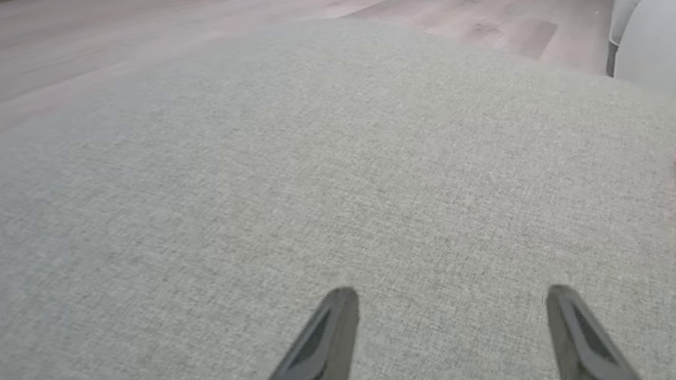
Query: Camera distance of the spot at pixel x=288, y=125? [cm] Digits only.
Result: 28.7
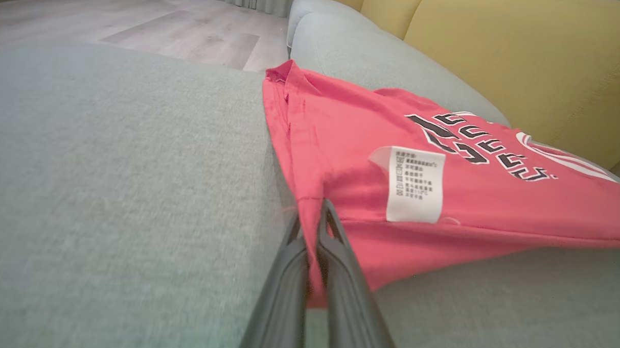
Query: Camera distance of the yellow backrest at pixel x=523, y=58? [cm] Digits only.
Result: 70.8
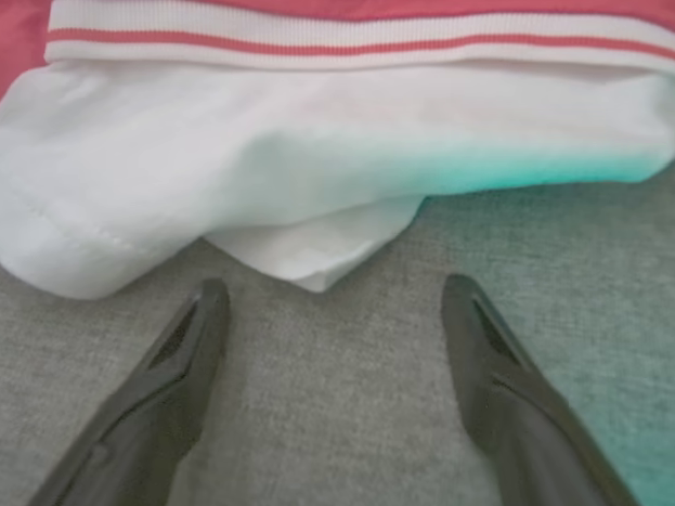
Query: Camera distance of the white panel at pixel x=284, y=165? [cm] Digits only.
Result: 10.0
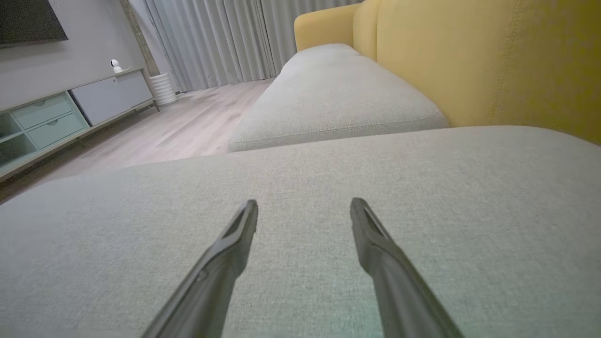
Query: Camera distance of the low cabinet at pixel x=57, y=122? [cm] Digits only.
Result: 165.0
